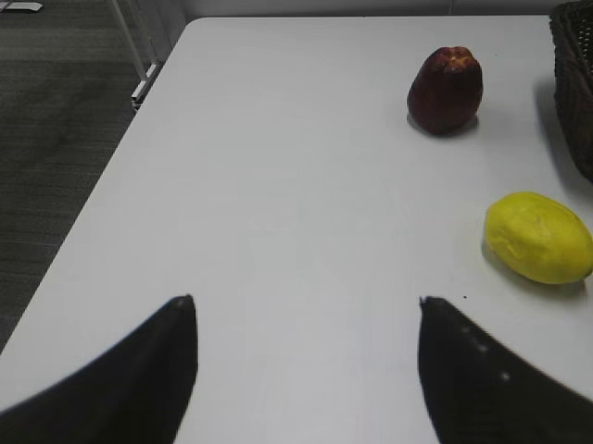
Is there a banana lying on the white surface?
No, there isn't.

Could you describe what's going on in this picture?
A mostly empty white tabletop holds a dark red, apple-like fruit near the back and a yellow, oblong fruit on the right. Part of a dark woven basket or similar item shows at the right edge, and two blurry dark gripper fingers poke in from the bottom. A dark grey floor is visible on the left.

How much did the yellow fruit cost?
Can't tell from the photo.

what's the side-to-side gap from the fingers to the yellow-green fruit at [539, 238]
I need it in inches. Round it.
right by 8 in

